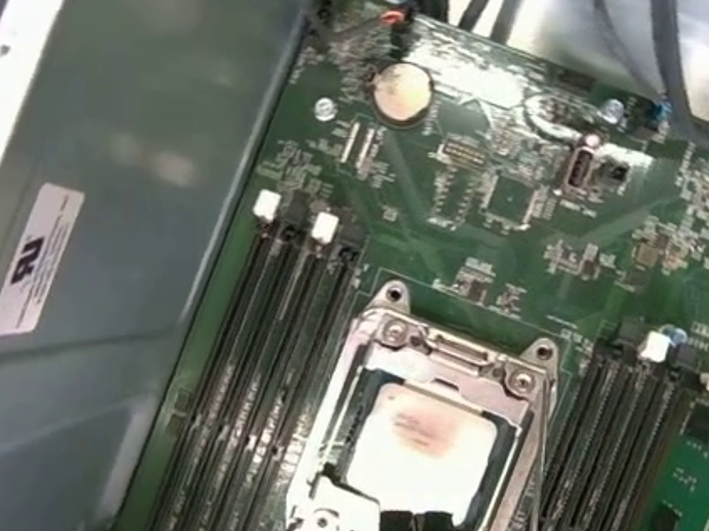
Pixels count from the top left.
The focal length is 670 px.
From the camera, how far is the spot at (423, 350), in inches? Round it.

9

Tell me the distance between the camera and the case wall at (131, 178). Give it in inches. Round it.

6

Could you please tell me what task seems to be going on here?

Working on computer hardware

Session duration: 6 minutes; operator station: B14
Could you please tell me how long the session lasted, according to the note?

6 minutes

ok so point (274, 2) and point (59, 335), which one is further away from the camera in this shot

point (274, 2)

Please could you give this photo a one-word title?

Motherboard

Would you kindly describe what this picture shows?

A green circuit board with long black slots, a metal-framed square socket and a round coin-like battery sits beside a grey metal panel bearing a white label.

